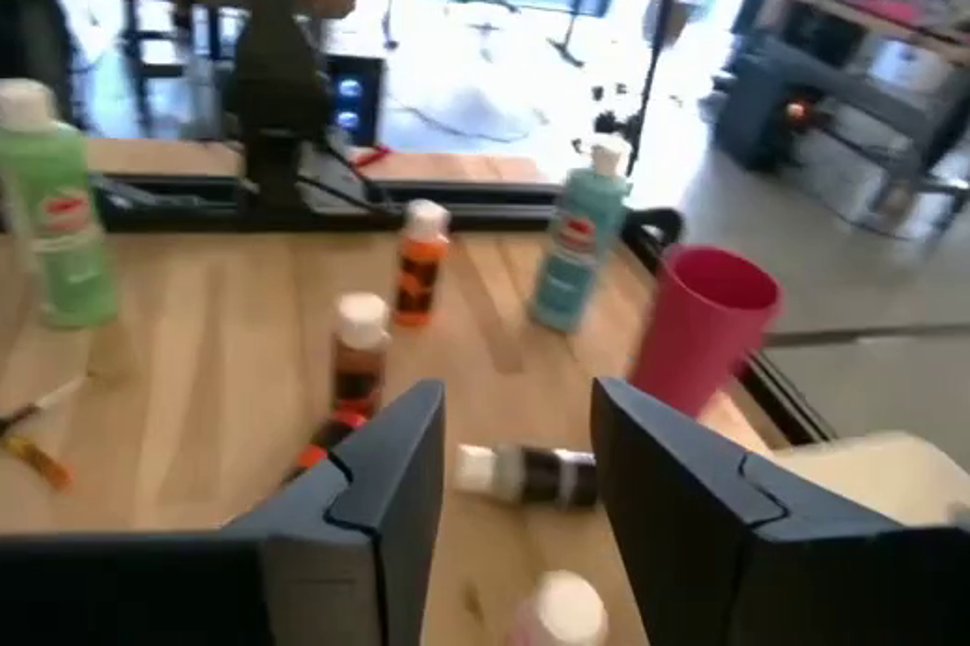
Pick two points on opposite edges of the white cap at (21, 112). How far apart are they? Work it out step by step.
True size ≈ 3.1 cm
Opposite edges: (21, 79), (21, 131)
Apparent size = 131 - 79 = 52 px
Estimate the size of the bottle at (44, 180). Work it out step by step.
True size ≈ 16.4 cm
Opposite edges: (14, 79), (89, 326)
Apparent size = √((89 - 14)² + (326 - 79)²) = 258 px
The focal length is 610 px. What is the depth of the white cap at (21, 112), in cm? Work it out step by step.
Distance = focal length · true size / apparent size = 610 · 3.1 / 52 = 36.4 cm
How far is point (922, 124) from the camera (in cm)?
266.5
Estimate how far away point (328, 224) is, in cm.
57.4
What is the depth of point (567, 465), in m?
0.364
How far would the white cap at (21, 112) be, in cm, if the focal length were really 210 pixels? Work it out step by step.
Distance = focal length · true size / apparent size = 210 · 3.1 / 52 = 12.5 cm
